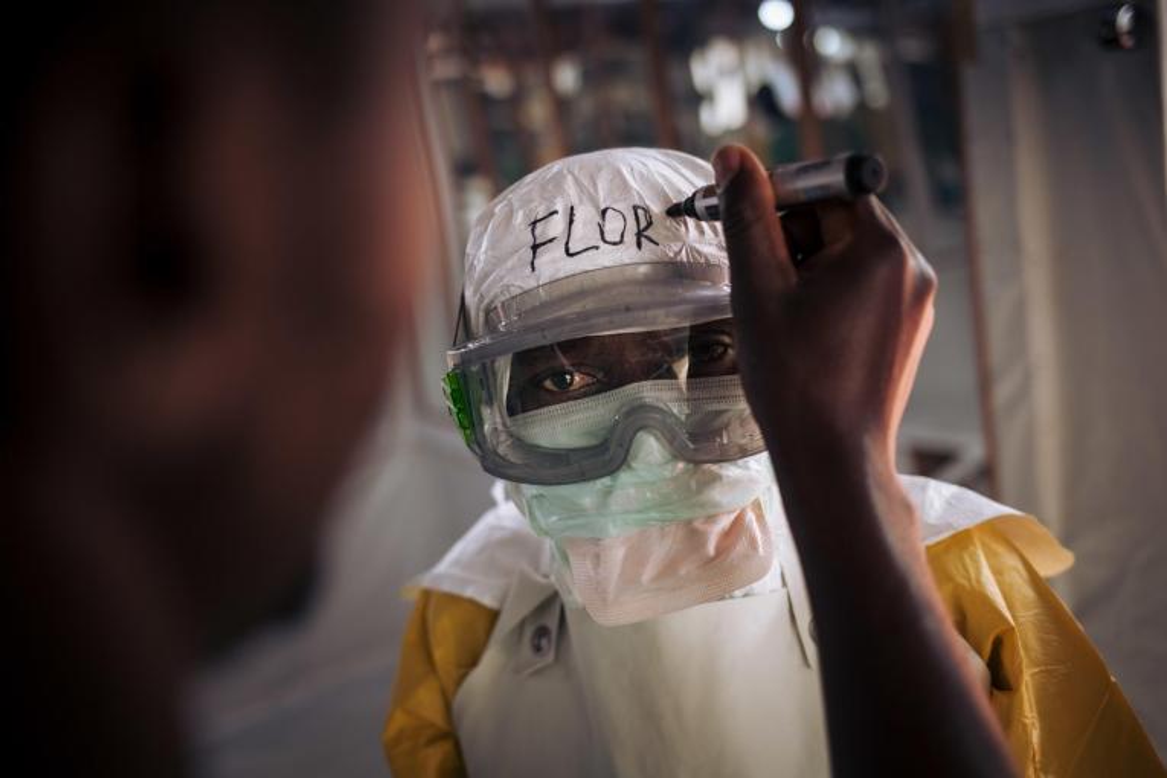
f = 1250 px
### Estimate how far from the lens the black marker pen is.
I'd estimate 573 millimeters.

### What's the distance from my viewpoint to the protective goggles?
Maybe 779 millimeters.

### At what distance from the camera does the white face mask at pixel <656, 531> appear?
Roughly 748 millimeters.

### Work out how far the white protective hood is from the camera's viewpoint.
Around 780 millimeters.

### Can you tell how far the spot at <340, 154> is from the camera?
The depth is 390 millimeters.

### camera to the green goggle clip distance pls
It's roughly 801 millimeters from the lens.

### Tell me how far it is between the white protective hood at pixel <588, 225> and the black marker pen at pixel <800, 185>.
Close to 228 millimeters.

